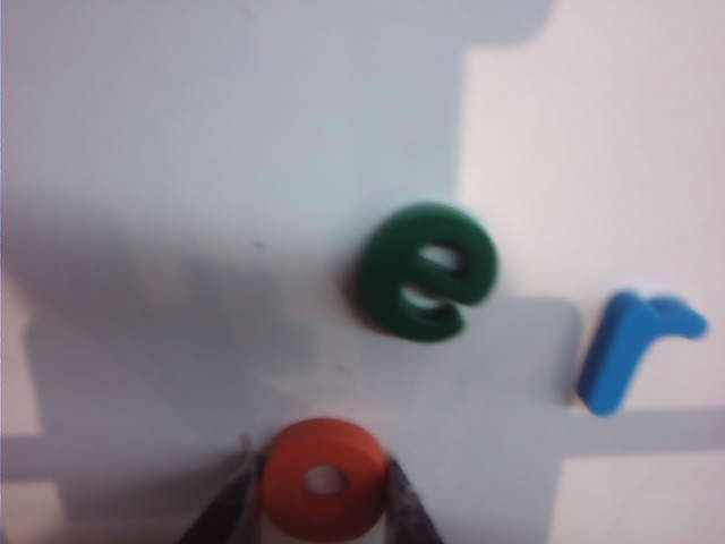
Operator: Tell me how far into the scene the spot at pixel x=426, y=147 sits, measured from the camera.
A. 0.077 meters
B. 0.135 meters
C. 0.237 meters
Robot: A. 0.077 meters
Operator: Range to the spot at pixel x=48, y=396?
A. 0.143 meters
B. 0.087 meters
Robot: B. 0.087 meters
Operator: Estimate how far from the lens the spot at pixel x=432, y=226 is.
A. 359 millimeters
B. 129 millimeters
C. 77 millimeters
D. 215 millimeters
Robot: C. 77 millimeters
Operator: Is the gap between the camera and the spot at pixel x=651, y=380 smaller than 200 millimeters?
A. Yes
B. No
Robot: A. Yes
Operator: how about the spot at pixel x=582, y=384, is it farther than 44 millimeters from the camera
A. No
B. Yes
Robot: B. Yes
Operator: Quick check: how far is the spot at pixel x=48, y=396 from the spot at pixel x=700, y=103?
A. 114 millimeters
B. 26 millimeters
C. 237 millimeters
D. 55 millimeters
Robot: A. 114 millimeters
